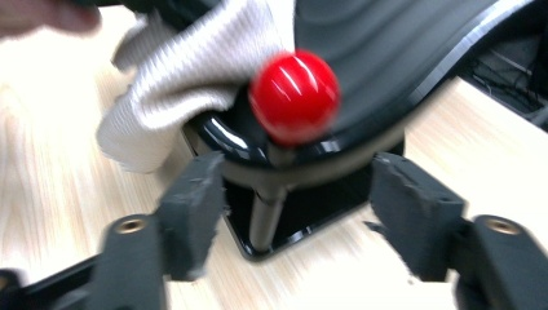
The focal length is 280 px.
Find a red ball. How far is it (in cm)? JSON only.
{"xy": [294, 88], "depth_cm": 9.1}
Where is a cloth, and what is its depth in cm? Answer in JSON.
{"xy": [197, 63], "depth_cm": 11.9}
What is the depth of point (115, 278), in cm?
5.0
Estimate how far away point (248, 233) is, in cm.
20.6
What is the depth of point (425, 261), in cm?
6.9
